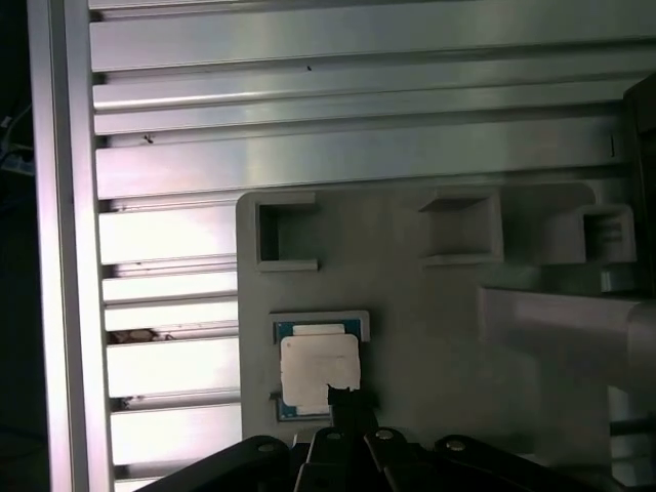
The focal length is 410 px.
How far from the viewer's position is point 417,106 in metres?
0.252

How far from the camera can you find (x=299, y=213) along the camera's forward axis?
0.237 meters

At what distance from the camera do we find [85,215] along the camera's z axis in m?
0.245

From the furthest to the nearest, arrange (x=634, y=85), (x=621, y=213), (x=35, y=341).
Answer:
1. (x=35, y=341)
2. (x=634, y=85)
3. (x=621, y=213)

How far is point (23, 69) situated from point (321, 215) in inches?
49.53

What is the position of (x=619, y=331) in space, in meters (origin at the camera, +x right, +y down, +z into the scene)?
(0.088, 0.024, 0.121)

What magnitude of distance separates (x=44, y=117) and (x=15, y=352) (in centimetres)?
108.1

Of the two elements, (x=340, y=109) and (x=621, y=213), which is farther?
(x=340, y=109)

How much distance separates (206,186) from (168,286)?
2.56 inches

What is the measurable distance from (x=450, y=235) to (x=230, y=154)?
0.142 m

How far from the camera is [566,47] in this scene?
255 mm

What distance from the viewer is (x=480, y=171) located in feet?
0.820

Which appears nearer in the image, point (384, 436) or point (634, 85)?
point (384, 436)

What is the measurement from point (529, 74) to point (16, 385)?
131.1 centimetres

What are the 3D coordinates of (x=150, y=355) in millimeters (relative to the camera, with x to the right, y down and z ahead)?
(-106, 62, 242)

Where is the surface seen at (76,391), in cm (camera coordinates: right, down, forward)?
(-14.9, 8.3, 24.0)

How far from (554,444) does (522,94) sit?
0.214m

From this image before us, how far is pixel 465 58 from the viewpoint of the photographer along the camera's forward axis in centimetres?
25.5

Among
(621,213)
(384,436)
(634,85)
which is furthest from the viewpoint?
(634,85)

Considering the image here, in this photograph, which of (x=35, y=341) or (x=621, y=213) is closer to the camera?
(x=621, y=213)

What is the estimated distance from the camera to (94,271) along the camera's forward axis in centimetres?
24.4

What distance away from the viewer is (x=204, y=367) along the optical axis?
24.2 centimetres

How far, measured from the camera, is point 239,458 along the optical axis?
3.90 inches
